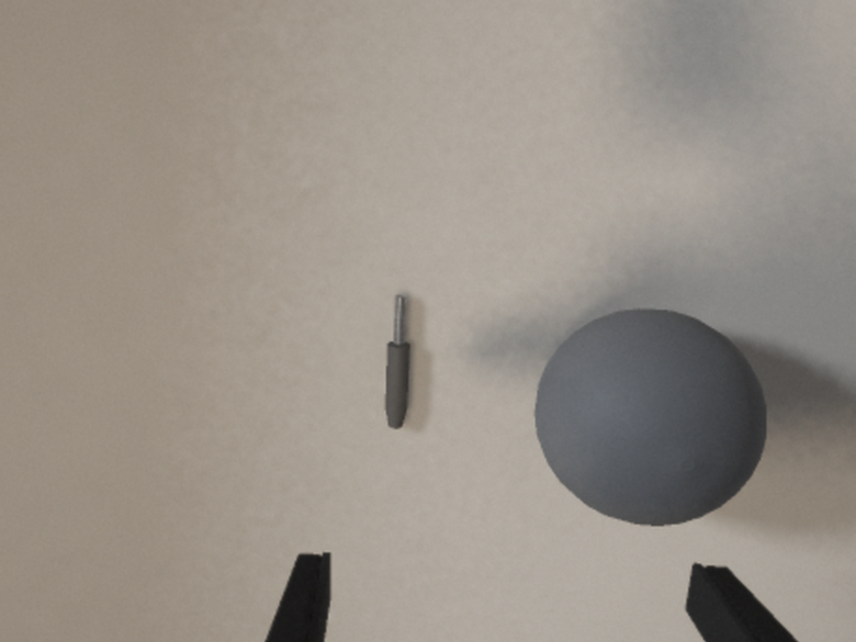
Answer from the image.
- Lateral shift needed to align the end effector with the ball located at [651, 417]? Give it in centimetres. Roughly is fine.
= right by 5
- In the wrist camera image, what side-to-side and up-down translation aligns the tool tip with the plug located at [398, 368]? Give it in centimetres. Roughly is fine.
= left by 2 / up by 0
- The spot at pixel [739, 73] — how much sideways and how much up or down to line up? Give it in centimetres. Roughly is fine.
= right by 9 / up by 10
